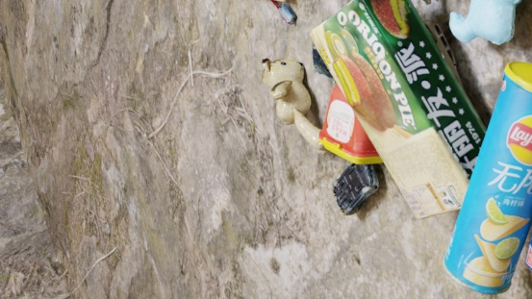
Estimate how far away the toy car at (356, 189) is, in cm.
112.3
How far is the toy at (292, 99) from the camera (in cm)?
119.0
